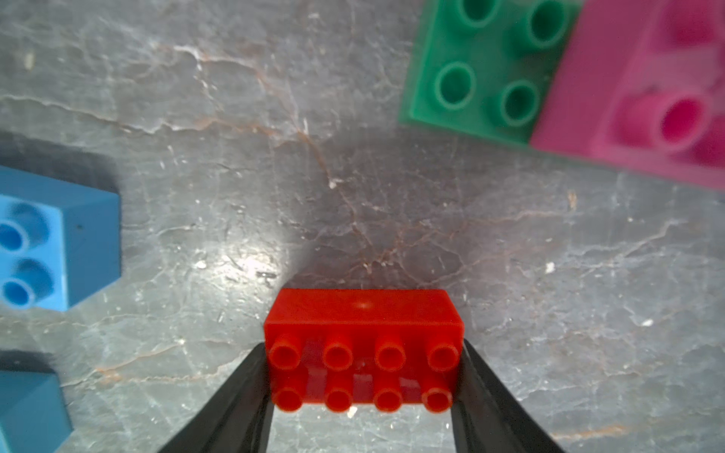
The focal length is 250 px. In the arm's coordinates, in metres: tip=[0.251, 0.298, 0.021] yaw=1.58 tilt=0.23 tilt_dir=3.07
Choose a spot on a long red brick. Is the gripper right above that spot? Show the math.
Long red brick: at (363, 345)
Spot straight below the gripper: (370, 366)
Error right in the picture ≈ -0.003 m
Error up in the picture ≈ 0.016 m
Picture right, in the arm's axes = (cos(yaw), sin(yaw)) = (cos(1.58), sin(1.58)) = (-0.009, 1.000)
Picture up, in the arm's axes = (-sin(yaw), cos(yaw)) = (-1.000, -0.009)
Move = error right * picture right + error up * picture up = -0.003 * (-0.009, 1.000) + 0.016 * (-1.000, -0.009) = (-0.016, -0.003) m
Goal = tip + move = (0.251, 0.298) + (-0.016, -0.003) = (0.235, 0.295) m
Length of the move = sqrt((-0.016)^2 + (-0.003)^2) = 0.016 m
Lined up (within 0.02 m)? 0.016 < 0.02, so yes
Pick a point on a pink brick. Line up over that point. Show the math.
Pink brick: at (643, 90)
Spot straight below the gripper: (370, 366)
Error right in the picture ≈ 0.047 m
Error up in the picture ≈ 0.083 m
Picture right, in the arm's axes = (cos(yaw), sin(yaw)) = (cos(1.58), sin(1.58)) = (-0.009, 1.000)
Picture up, in the arm's axes = (-sin(yaw), cos(yaw)) = (-1.000, -0.009)
Move = error right * picture right + error up * picture up = 0.047 * (-0.009, 1.000) + 0.083 * (-1.000, -0.009) = (-0.083, 0.046) m
Goal = tip + move = (0.251, 0.298) + (-0.083, 0.046) = (0.168, 0.344) m
Length of the move = sqrt((-0.083)^2 + 0.046^2) = 0.095 m
Already lined up (within 0.02 m)? 0.095 >= 0.02, so no
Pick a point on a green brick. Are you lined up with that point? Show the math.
Green brick: at (483, 66)
Spot straight below the gripper: (370, 366)
Error right in the picture ≈ 0.026 m
Error up in the picture ≈ 0.091 m
Picture right, in the arm's axes = (cos(yaw), sin(yaw)) = (cos(1.58), sin(1.58)) = (-0.009, 1.000)
Picture up, in the arm's axes = (-sin(yaw), cos(yaw)) = (-1.000, -0.009)
Move = error right * picture right + error up * picture up = 0.026 * (-0.009, 1.000) + 0.091 * (-1.000, -0.009) = (-0.091, 0.025) m
Goal = tip + move = (0.251, 0.298) + (-0.091, 0.025) = (0.160, 0.323) m
Length of the move = sqrt((-0.091)^2 + 0.025^2) = 0.094 m
Lined up (within 0.02 m)? 0.094 >= 0.02, so no
